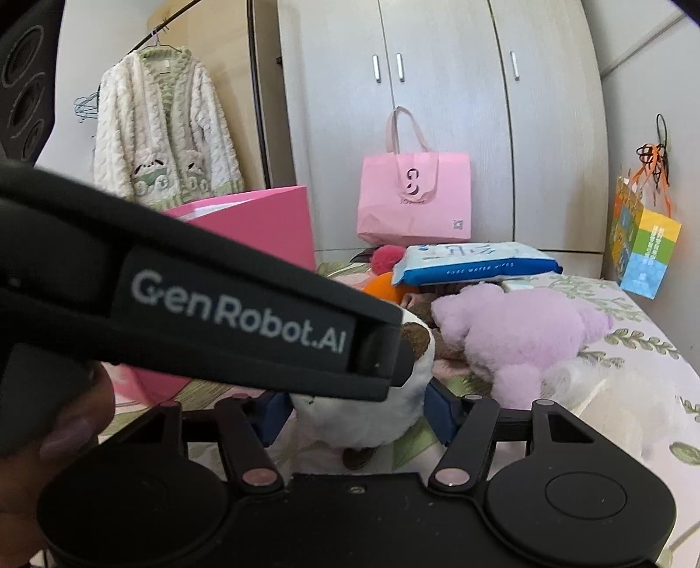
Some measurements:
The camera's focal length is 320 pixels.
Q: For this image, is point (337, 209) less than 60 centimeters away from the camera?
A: no
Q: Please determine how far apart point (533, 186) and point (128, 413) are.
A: approx. 106.3 centimeters
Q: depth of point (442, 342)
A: approx. 20.7 centimeters
